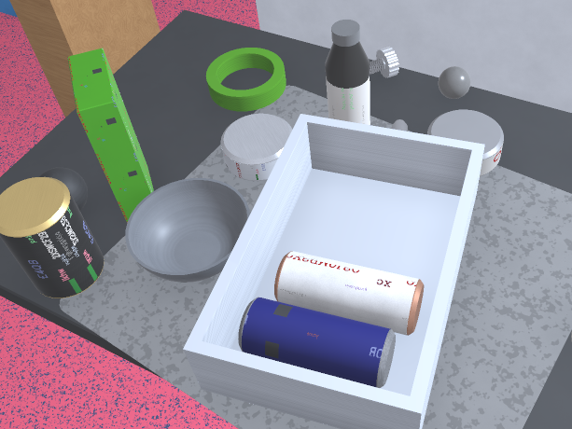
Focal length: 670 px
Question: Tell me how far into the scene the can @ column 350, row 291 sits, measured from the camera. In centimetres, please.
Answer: ~60.3 centimetres

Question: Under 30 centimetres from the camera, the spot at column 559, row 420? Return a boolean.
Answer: false

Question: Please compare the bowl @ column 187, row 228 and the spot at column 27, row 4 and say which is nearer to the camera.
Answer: the bowl @ column 187, row 228

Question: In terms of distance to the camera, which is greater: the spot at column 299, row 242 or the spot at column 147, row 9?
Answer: the spot at column 147, row 9

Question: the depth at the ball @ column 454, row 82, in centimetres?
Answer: ~80.5 centimetres

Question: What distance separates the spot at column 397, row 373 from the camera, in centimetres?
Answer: ~59.9 centimetres

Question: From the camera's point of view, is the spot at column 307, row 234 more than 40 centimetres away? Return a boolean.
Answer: true

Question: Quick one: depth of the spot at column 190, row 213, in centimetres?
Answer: ~73.6 centimetres

